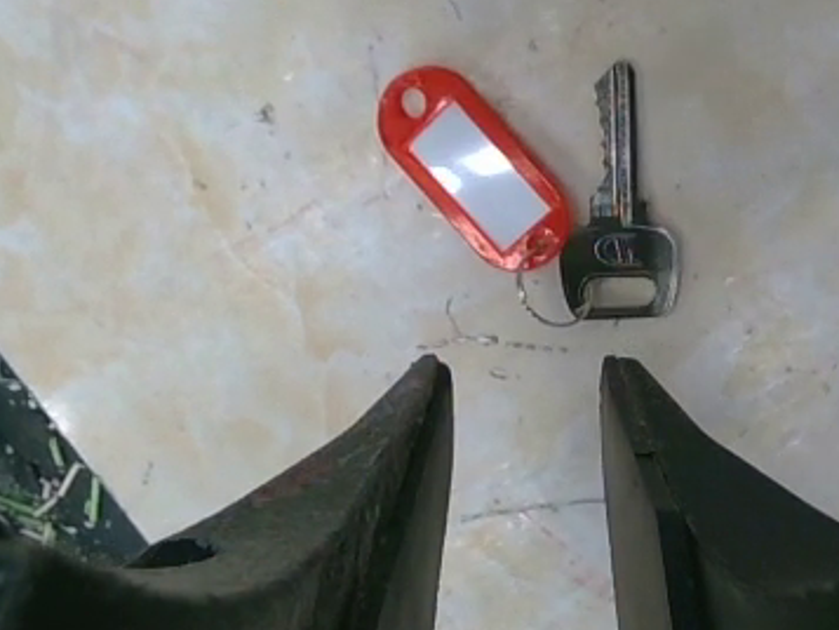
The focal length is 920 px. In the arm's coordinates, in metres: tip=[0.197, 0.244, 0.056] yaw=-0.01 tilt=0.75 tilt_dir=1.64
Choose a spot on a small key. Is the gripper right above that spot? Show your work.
Small key: at (619, 245)
Where the gripper would land: (550, 314)
Offset right in the picture ≈ 0.015 m
Offset up in the picture ≈ 0.015 m
Picture right, in the arm's axes = (cos(yaw), sin(yaw)) = (cos(-0.01), sin(-0.01)) = (1.000, -0.010)
Picture up, in the arm's axes = (-sin(yaw), cos(yaw)) = (0.010, 1.000)
Move = offset right * picture right + offset up * picture up = 0.015 * (1.000, -0.010) + 0.015 * (0.010, 1.000) = (0.015, 0.015) m
Goal = tip + move = (0.197, 0.244) + (0.015, 0.015) = (0.212, 0.259) m
Length of the move = sqrt(0.015^2 + 0.015^2) = 0.021 m
Lined up (within 0.02 m)? 0.021 >= 0.02, so no
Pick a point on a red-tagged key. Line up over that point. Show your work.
Red-tagged key: at (447, 139)
Where the gripper would land: (550, 314)
Offset right in the picture ≈ -0.021 m
Offset up in the picture ≈ 0.037 m
Picture right, in the arm's axes = (cos(yaw), sin(yaw)) = (cos(-0.01), sin(-0.01)) = (1.000, -0.010)
Picture up, in the arm's axes = (-sin(yaw), cos(yaw)) = (0.010, 1.000)
Move = offset right * picture right + offset up * picture up = -0.021 * (1.000, -0.010) + 0.037 * (0.010, 1.000) = (-0.021, 0.037) m
Goal = tip + move = (0.197, 0.244) + (-0.021, 0.037) = (0.176, 0.281) m
Length of the move = sqrt((-0.021)^2 + 0.037^2) = 0.043 m
Lined up before the move (within 0.02 m)? 0.043 >= 0.02, so no
